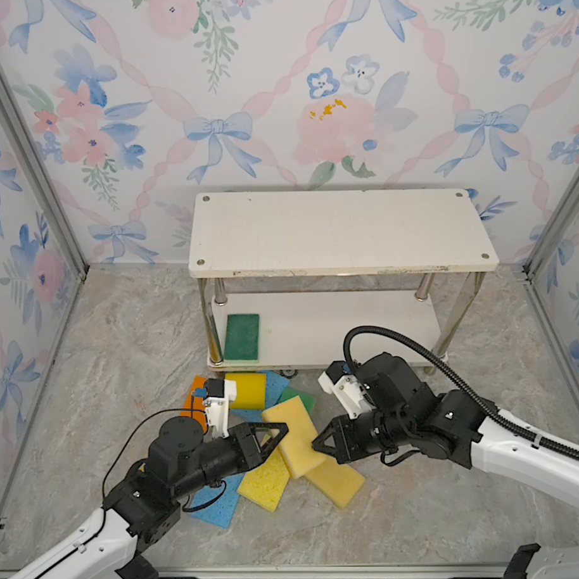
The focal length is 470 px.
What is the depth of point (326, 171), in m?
1.057
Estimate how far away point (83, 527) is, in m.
0.550
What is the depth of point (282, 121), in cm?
97.6
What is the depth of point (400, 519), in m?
0.845
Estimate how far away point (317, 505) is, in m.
0.857
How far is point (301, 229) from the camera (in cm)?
80.6
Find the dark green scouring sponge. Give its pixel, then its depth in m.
(242, 332), 0.997 m
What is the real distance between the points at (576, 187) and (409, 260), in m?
0.572
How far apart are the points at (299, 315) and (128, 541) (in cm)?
60.1
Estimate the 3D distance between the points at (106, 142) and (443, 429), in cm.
86.9
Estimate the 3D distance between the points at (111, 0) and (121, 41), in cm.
6.2
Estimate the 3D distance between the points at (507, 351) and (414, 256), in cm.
46.5
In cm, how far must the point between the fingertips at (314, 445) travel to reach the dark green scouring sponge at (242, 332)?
32.1
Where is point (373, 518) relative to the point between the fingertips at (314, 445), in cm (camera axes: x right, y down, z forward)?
11.1, 15.2, 8.2
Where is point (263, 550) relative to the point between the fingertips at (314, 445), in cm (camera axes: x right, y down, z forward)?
-8.4, 19.2, 4.6
